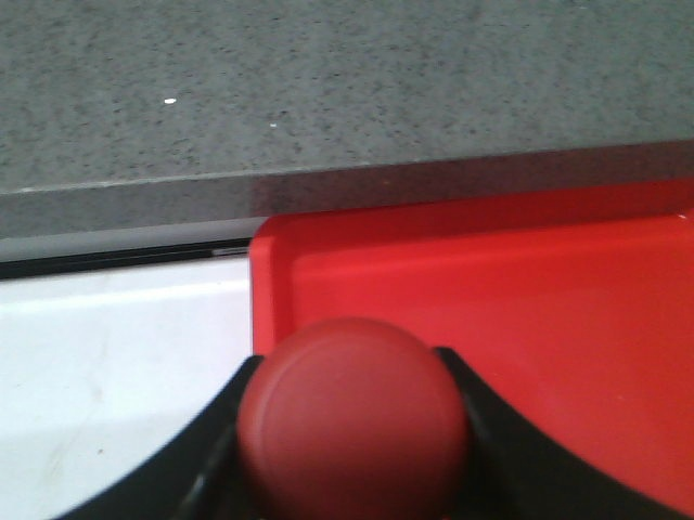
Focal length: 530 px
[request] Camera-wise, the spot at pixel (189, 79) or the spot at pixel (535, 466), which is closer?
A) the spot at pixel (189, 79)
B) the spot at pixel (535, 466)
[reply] B
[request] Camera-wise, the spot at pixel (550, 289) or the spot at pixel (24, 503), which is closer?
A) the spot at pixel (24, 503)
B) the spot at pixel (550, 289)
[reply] A
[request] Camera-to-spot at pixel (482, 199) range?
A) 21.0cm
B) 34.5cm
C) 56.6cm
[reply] B
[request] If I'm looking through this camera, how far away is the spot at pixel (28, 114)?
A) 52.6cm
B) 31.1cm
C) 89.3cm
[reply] B
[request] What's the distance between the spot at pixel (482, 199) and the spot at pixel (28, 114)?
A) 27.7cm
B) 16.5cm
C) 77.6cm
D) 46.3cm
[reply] A
